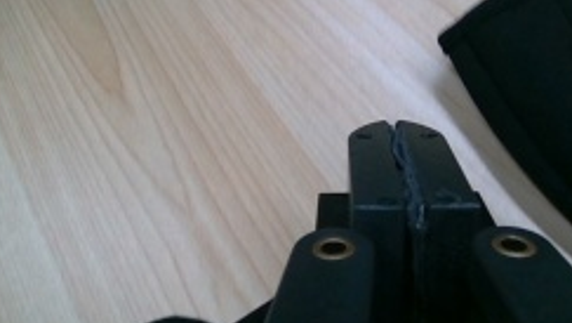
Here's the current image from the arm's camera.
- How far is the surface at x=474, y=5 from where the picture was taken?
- 17.1 cm
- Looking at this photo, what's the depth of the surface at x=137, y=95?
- 17.9 cm
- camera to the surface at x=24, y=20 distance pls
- 20.6 cm
